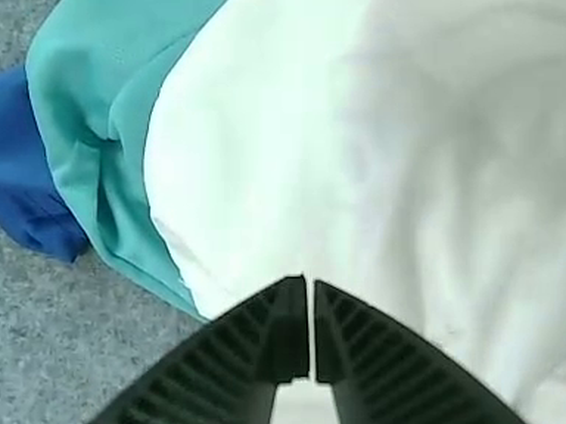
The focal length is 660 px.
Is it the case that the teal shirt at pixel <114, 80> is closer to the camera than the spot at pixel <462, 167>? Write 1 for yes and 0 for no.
0
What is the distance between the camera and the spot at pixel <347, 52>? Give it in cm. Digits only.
18.8
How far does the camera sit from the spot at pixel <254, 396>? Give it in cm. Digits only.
9.8
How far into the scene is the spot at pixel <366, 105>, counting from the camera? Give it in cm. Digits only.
18.6
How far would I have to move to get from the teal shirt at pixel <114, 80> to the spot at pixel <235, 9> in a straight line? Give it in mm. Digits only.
48
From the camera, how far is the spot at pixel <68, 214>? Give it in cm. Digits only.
28.6
